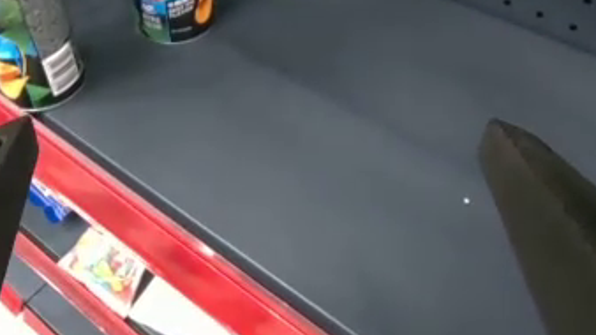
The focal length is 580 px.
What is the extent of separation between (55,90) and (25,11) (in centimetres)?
7.1

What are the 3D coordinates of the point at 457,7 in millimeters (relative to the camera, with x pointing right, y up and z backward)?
(127, 130, -493)

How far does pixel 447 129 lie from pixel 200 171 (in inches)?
6.62

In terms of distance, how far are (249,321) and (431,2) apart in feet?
1.012

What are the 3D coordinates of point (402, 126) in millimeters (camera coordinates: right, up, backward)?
(68, 28, -403)

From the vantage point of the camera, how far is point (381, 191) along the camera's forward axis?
0.368 meters

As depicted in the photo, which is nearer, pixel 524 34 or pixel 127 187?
pixel 127 187

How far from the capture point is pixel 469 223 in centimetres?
36.0

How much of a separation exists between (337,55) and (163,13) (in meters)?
0.134

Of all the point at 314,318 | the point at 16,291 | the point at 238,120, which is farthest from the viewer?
the point at 16,291

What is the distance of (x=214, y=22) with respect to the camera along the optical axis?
1.498 ft

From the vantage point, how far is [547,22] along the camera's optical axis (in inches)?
18.42

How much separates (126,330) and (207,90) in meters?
0.446

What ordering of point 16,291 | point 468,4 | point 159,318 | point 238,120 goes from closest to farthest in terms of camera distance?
point 238,120, point 468,4, point 159,318, point 16,291

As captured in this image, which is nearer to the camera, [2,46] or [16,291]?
[2,46]

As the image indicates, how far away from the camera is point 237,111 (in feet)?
1.309

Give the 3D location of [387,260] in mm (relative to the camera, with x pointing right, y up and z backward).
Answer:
(48, -52, -338)

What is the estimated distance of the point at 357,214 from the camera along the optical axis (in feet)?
1.168

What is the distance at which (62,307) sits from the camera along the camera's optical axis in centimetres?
113.7

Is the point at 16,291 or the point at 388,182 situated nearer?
the point at 388,182

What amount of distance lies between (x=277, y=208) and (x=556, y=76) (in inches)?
9.36

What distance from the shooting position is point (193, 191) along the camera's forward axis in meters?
0.355

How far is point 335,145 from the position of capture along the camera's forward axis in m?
0.388
